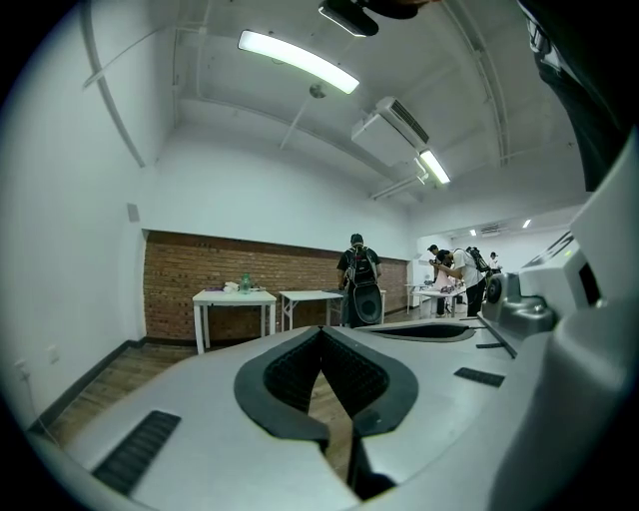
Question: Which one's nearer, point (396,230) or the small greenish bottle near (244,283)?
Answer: the small greenish bottle near (244,283)

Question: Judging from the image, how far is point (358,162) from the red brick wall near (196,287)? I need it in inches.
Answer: 127.9 in

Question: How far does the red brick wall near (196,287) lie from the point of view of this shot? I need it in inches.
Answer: 59.6 in

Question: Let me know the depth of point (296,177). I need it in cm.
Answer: 221.7 cm

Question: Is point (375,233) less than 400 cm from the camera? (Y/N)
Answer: Y

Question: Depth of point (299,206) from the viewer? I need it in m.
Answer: 2.208 m

